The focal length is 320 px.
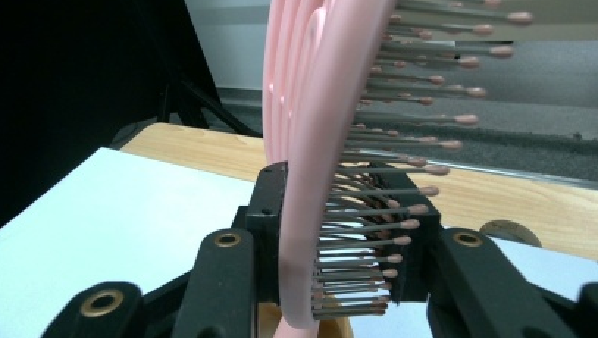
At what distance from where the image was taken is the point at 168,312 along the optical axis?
0.07 metres

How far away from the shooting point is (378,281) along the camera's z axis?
0.09 meters

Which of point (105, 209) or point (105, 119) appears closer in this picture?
point (105, 209)

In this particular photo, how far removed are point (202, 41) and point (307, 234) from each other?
65.72 inches

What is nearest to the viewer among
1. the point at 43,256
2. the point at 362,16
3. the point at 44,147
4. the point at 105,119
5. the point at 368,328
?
the point at 362,16

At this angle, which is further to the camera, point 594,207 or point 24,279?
point 24,279

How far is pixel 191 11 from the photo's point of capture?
143.9 centimetres

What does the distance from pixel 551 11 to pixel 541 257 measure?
112.4 cm

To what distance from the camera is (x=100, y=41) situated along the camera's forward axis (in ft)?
3.97

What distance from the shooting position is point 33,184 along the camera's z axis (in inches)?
43.98

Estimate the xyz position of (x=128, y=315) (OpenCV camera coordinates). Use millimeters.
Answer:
(-29, 25, 54)

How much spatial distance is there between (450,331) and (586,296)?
2.5 centimetres

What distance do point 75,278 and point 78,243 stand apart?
49 millimetres

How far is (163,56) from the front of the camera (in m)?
1.33

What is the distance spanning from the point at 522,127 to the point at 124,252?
1435 millimetres

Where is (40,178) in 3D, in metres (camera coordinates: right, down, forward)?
(-0.920, 0.034, 1.137)

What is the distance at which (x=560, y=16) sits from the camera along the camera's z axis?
3.278 ft

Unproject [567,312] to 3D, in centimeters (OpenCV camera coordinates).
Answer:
(5.1, 2.7, 6.0)

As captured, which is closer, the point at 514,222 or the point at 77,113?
the point at 514,222

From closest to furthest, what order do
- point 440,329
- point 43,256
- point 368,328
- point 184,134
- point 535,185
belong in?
point 440,329, point 368,328, point 535,185, point 43,256, point 184,134

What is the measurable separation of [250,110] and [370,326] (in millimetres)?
1549

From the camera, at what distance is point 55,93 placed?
110.8 centimetres

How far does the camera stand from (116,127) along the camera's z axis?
135.5 centimetres
